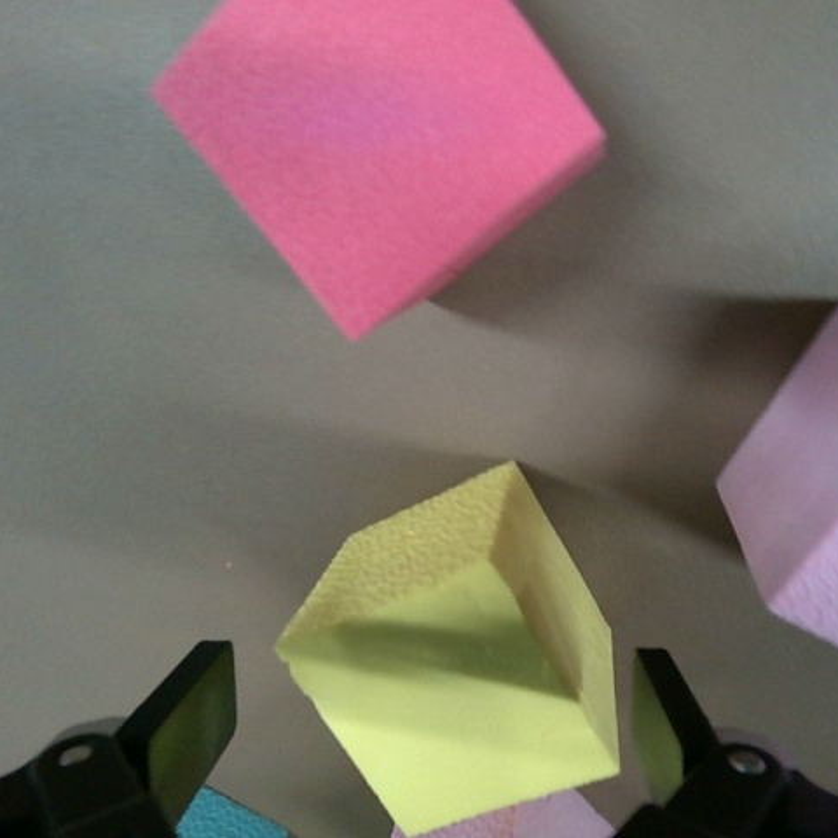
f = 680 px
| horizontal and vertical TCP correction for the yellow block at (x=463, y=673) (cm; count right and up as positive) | (0.7, 0.7) |
